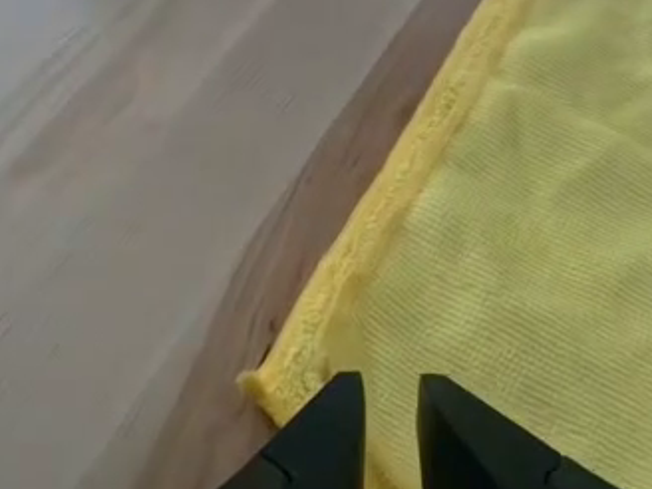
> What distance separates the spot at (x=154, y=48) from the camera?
roughly 8.5 inches
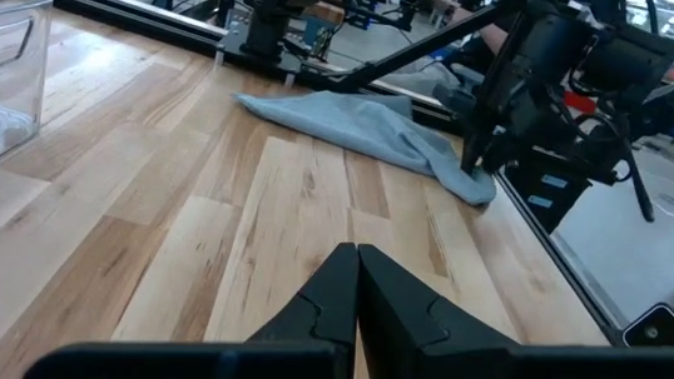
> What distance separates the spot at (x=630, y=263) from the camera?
roughly 99.4 inches
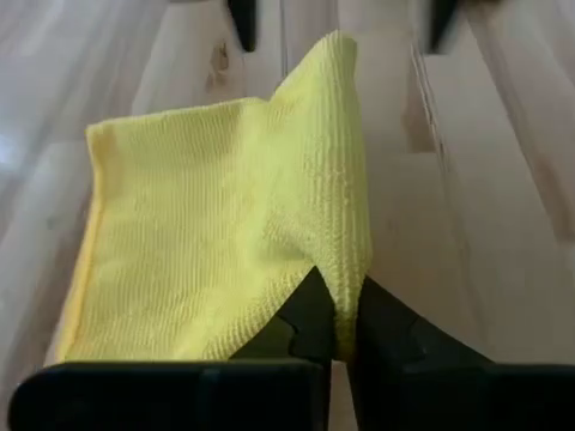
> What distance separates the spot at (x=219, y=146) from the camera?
roughly 8.2 inches
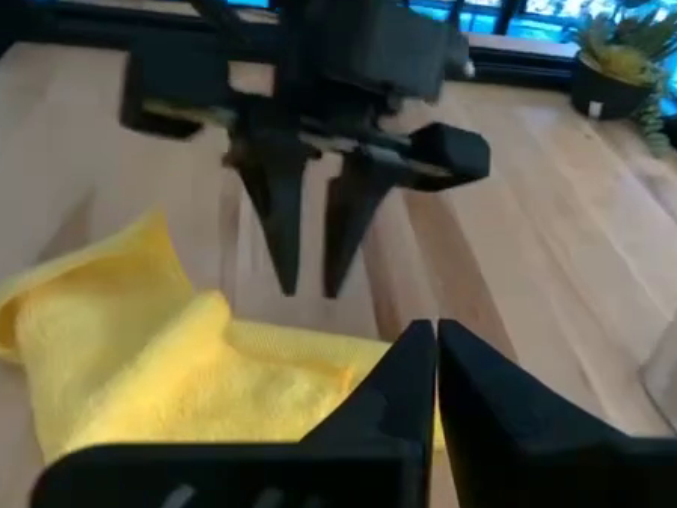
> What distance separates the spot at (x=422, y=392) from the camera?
roughly 2.7 inches
